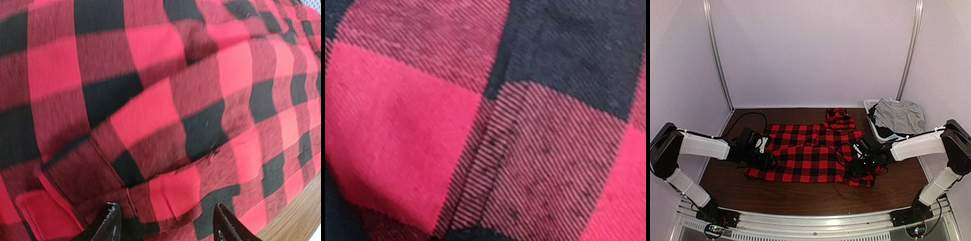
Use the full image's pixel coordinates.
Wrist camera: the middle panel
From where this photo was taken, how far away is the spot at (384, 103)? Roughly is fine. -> It's about 9 cm away.
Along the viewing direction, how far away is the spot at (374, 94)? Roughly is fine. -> Somewhere near 9 cm.
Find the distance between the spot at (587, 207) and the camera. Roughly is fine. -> 8 cm.
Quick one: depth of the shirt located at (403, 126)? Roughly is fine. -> About 9 cm.
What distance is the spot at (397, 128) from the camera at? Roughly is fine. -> That's 9 cm.
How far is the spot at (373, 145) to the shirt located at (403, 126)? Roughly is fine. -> Just about 1 cm.
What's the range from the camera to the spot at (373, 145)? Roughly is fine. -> I'd say 9 cm.
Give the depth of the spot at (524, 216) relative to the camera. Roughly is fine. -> About 9 cm.
